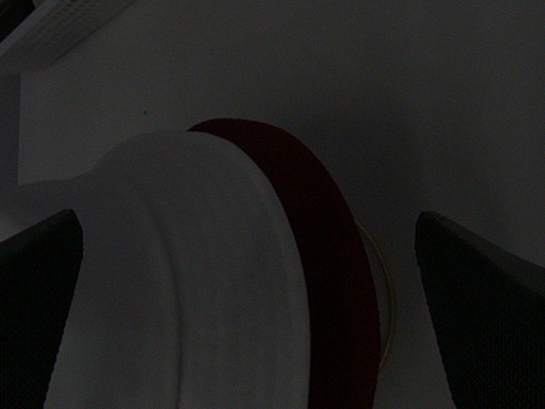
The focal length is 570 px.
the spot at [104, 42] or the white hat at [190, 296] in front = white hat at [190, 296]
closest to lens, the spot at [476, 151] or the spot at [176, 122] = spot at [476, 151]
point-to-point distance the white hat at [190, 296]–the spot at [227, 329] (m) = 0.019
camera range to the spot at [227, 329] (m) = 0.226
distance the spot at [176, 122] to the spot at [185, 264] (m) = 0.330
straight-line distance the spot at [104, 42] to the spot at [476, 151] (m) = 0.476
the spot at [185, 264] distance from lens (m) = 0.230
